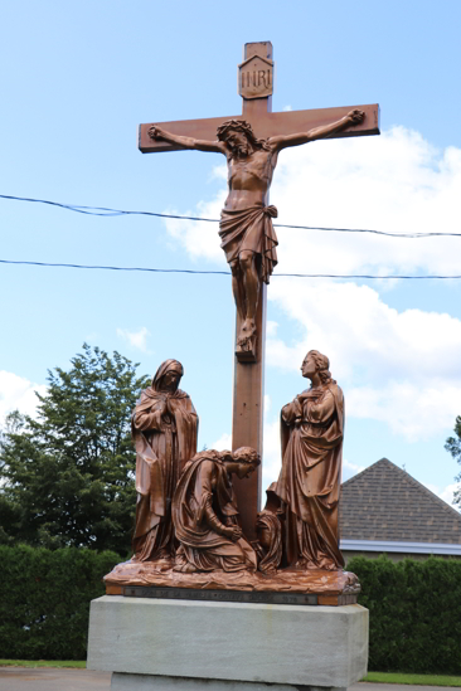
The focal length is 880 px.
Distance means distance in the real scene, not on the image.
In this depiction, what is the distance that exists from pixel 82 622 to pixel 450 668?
22.7ft

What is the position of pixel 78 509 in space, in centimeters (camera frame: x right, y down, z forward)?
(-402, 434, 2313)

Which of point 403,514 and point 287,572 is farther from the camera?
point 403,514

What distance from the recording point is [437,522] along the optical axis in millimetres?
20278

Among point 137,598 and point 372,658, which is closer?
point 137,598

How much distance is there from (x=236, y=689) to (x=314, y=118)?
436 cm

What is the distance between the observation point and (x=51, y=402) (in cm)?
2527

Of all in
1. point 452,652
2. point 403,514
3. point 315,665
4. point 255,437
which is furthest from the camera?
point 403,514

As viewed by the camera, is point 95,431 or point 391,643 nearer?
point 391,643

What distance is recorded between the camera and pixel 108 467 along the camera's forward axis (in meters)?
23.4

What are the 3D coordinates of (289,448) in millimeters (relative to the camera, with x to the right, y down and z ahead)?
(422, 744, 6296)

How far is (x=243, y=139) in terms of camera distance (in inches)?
270

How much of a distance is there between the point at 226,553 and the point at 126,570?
28.5 inches

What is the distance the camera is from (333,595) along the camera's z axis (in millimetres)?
5693

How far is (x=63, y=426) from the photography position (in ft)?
80.2

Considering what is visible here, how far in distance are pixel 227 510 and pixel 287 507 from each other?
1.42ft

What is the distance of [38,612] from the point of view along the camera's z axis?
16592 millimetres

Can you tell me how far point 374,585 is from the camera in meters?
16.3

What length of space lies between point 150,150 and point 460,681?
11.3m

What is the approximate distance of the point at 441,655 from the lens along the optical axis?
52.7ft

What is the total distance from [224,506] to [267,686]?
123 cm

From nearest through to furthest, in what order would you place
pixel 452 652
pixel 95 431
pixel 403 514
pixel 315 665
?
pixel 315 665
pixel 452 652
pixel 403 514
pixel 95 431

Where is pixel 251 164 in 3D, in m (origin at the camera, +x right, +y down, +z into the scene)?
(0.16, -1.42, 6.89)
